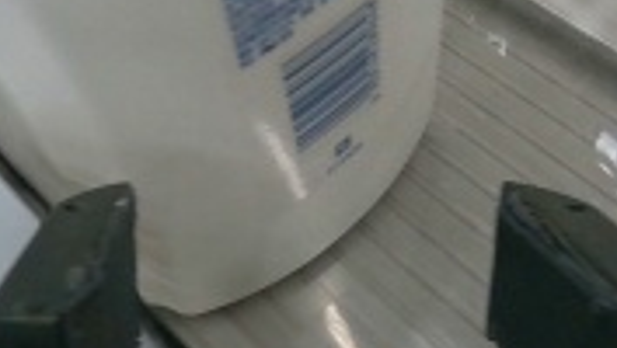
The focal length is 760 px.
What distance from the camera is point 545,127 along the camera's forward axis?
212mm

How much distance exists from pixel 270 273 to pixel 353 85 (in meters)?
0.06

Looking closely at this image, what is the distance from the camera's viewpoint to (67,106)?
0.379ft

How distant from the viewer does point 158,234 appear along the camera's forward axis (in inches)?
6.02

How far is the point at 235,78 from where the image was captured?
0.12 metres

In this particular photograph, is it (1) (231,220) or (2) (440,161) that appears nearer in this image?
(1) (231,220)

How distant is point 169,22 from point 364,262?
0.346 ft

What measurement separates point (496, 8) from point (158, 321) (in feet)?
0.45

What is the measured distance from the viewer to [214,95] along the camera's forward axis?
0.12 meters

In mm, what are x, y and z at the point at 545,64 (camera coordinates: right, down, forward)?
(67, -31, 223)

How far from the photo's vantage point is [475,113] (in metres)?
0.22

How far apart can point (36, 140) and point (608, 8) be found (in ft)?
0.53

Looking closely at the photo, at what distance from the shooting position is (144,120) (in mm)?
120

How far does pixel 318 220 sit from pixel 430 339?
42 mm

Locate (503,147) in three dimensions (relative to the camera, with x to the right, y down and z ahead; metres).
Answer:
(0.052, -0.007, 0.210)

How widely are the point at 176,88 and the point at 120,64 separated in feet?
0.04

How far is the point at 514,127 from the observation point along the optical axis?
0.699ft

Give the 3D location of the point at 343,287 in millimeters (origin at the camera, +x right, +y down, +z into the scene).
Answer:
(8, 29, 192)

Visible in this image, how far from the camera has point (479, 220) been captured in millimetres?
200
